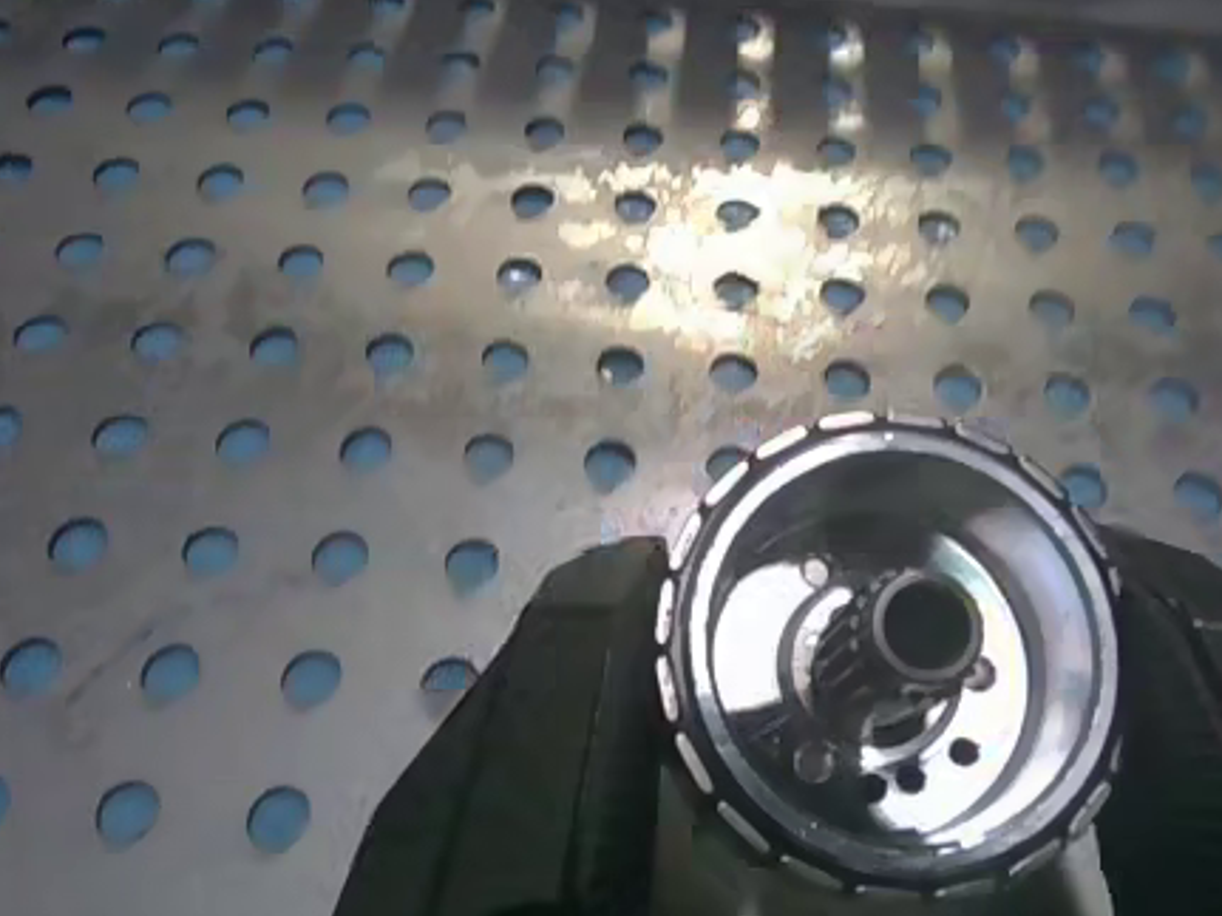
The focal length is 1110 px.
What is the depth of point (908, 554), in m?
0.100
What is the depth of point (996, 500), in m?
0.095
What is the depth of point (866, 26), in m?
0.200
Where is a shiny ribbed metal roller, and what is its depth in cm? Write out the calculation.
Pixel: (886, 630)
Edges: (887, 418), (887, 889)
Apparent span = 889 - 418 = 471 px
Real span ~ 3.8 cm
Depth = focal length * real span / apparent span = 1110 * 3.8 / 471 = 9.0 cm
